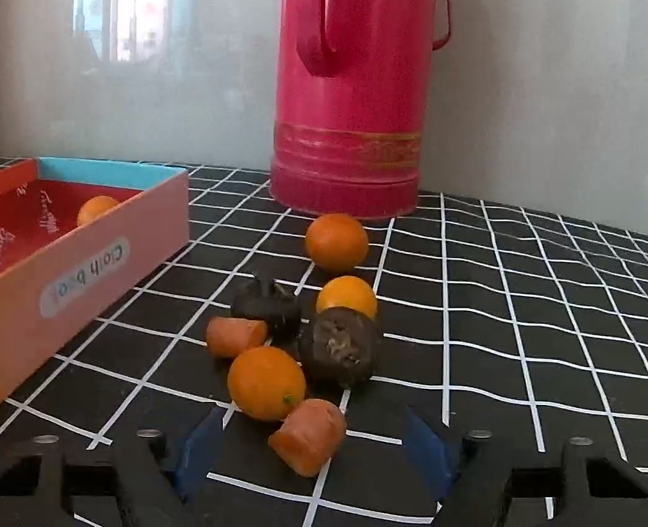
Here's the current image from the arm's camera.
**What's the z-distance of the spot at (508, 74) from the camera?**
0.461 meters

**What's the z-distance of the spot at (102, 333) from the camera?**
0.232 meters

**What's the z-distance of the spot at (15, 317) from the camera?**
0.178 meters

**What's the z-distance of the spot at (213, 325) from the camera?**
0.217 meters

